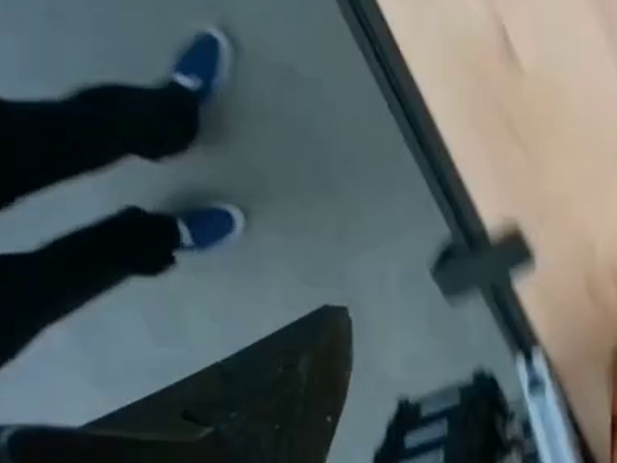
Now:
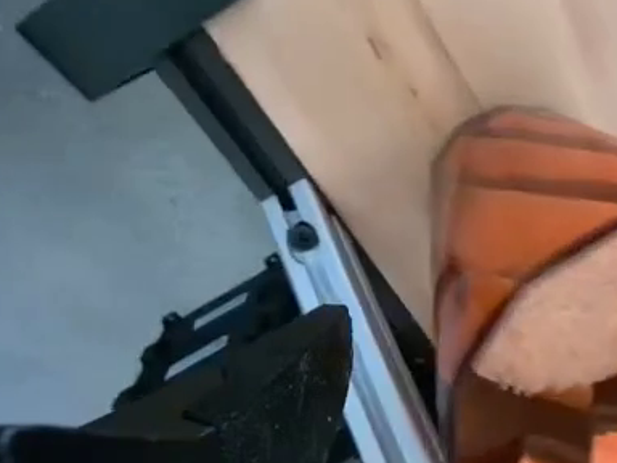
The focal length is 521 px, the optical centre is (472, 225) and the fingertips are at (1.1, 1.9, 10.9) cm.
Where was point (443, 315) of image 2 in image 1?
out of view
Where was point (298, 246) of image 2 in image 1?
[532, 387]
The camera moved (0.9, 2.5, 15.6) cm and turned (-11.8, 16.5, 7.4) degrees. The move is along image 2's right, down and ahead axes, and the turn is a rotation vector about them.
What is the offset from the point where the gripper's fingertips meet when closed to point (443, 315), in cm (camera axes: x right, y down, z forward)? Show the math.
Same point in image 1: out of view, so can't triangulate
Depth: about 11.6 cm
Right of the camera = (x - centre x) * depth / focal length = (443 - 472) * 11.6 / 521 = -0.6 cm
Down from the camera = (y - centre y) * depth / focal length = (315 - 225) * 11.6 / 521 = 2.0 cm
From the fingertips = (right, down, depth) - fingertips = (-0.6, 2.0, 11.6) - (1.1, 1.9, 10.9) = (-1.7, 0.1, 0.7) cm
Between the fingers? maybe
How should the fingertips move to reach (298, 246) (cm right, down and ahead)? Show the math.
Same point in image 1: (532, 387)
Lens distortion: small
Without the rotation = (532, 387) rotated by (11.8, -16.5, -7.4) degrees = (394, 276)
Shift in x = 394 - 298 = 96 px
Pixels from centre = 394 - 472 = -78 px
Depth = (focal length * move right - pixels from centre * move ahead) / shift = (521 * 0.9 - (-78) * 15.6) / 96 = (468.9 - (-1216.8)) / 96 = 1685.7 / 96 = 17.6 cm
Right of the camera = (x - centre x) * depth / focal length = (298 - 472) * 17.6 / 521 = -5.9 cm
Down from the camera = (y - centre y) * depth / focal length = (246 - 225) * 17.6 / 521 = 0.7 cm
From the fingertips = (right, down, depth) - fingertips = (-5.9, 0.7, 17.6) - (1.1, 1.9, 10.9) = (-7.0, -1.2, 6.7) cm
Between the fingers? no
